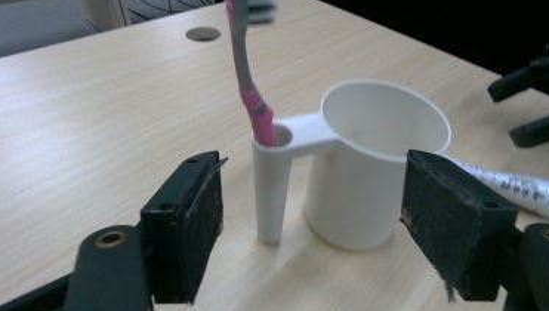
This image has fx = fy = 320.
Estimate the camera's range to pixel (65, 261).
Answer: About 21.5cm.
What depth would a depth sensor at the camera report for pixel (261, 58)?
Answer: About 42.4cm.
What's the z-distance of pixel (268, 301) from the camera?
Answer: About 20.4cm.
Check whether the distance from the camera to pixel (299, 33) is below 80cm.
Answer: Yes.
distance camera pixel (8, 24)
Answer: About 183.4cm.
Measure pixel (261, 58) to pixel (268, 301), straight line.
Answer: About 31.2cm.
